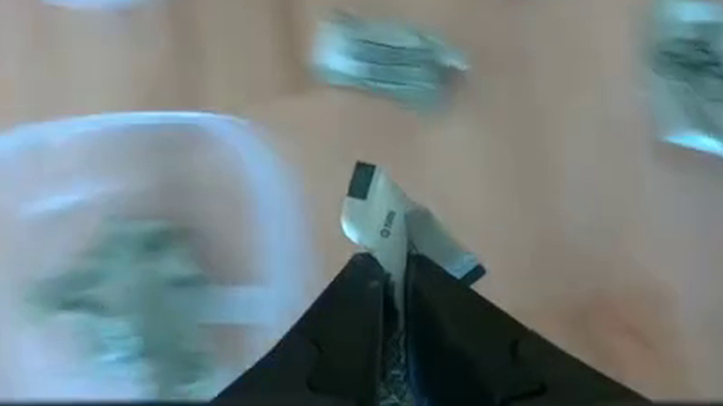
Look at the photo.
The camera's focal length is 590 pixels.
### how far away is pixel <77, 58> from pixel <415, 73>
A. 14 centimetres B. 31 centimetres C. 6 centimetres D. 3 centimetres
A.

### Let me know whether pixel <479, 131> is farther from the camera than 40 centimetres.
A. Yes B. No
B.

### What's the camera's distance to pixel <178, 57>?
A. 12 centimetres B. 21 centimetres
B.

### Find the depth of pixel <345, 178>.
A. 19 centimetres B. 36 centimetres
A.

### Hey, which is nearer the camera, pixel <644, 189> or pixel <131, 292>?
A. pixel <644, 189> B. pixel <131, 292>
A.

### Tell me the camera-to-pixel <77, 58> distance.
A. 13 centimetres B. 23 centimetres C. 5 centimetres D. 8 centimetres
B.

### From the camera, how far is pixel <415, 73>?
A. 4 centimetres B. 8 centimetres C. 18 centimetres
C.

